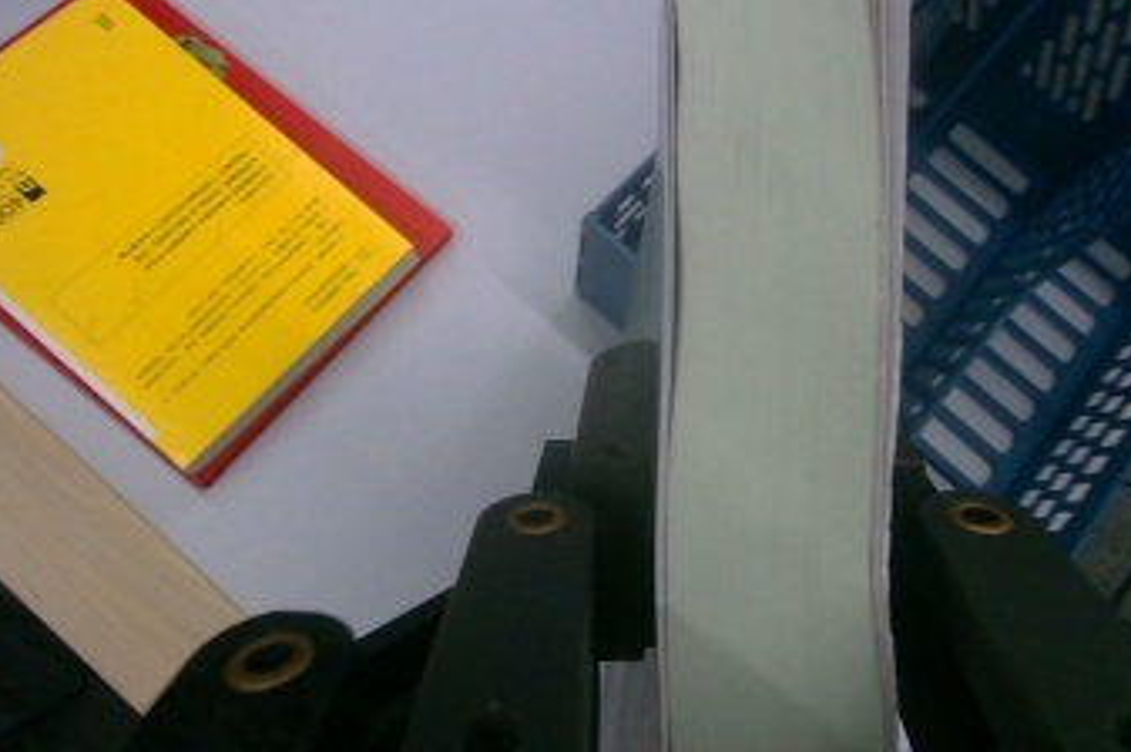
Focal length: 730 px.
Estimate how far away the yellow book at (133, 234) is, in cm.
35.8
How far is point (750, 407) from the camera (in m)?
0.069
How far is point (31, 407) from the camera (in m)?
0.347
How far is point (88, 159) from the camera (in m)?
0.352
